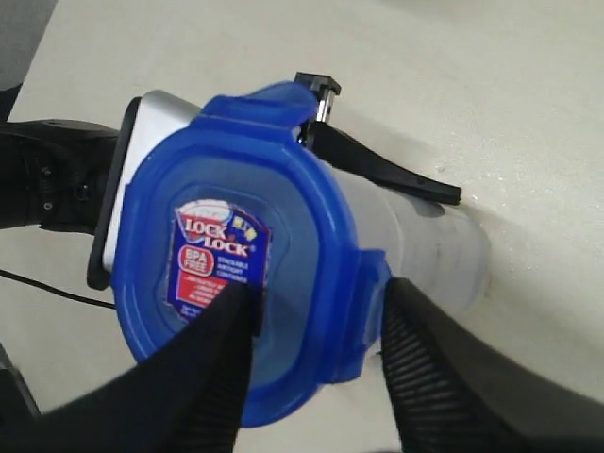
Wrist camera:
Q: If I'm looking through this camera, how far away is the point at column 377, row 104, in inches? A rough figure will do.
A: approx. 11 in
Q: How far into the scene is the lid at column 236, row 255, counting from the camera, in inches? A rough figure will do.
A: approx. 5 in
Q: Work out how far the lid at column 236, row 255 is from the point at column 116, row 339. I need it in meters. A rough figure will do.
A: approx. 0.33 m
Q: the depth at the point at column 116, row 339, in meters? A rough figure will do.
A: approx. 0.41 m
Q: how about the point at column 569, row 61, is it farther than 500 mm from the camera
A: no
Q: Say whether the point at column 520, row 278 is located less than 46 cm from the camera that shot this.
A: yes
